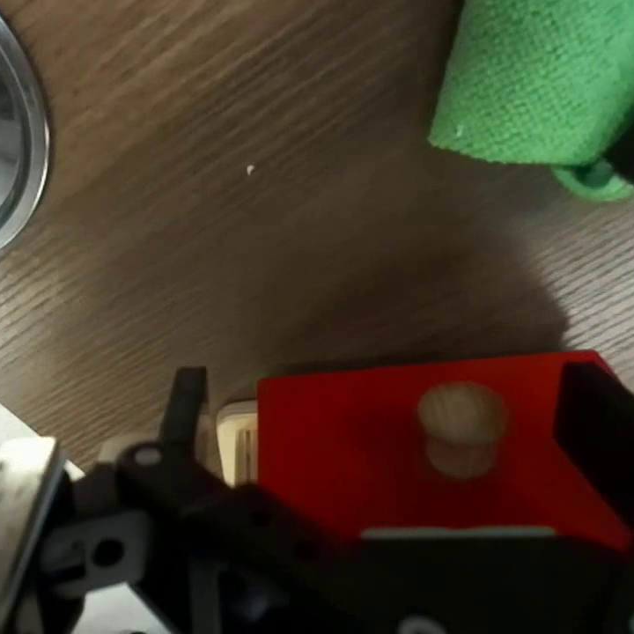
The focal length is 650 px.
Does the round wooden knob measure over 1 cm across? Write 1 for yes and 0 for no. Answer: 1
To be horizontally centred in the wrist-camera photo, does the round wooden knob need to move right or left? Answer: left
